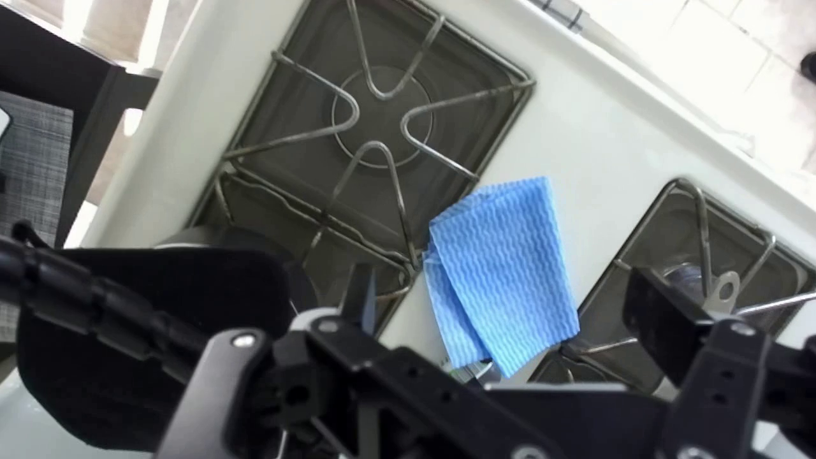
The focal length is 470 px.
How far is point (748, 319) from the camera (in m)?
0.527
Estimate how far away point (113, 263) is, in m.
0.310
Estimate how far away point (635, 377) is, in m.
0.527
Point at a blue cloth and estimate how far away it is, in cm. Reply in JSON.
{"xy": [502, 301], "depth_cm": 47.4}
